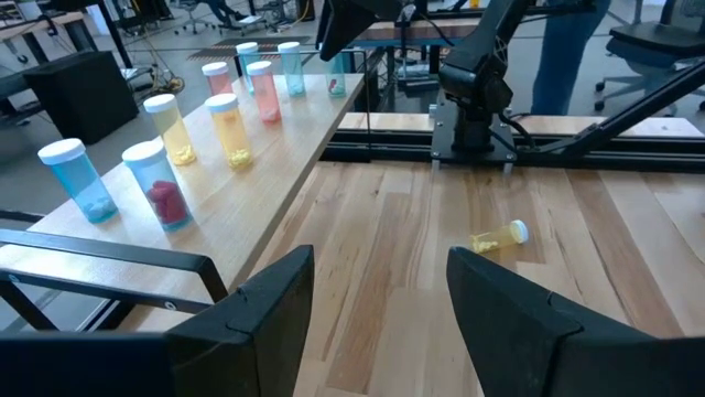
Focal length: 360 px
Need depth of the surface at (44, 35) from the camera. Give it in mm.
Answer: 3071 millimetres.
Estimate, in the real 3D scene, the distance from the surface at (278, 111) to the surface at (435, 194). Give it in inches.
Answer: 9.4 inches.
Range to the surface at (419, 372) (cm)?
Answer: 30.1 centimetres.
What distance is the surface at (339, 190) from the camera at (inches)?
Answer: 20.7 inches.
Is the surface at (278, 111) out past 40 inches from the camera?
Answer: No.
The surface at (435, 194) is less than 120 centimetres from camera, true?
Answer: Yes.
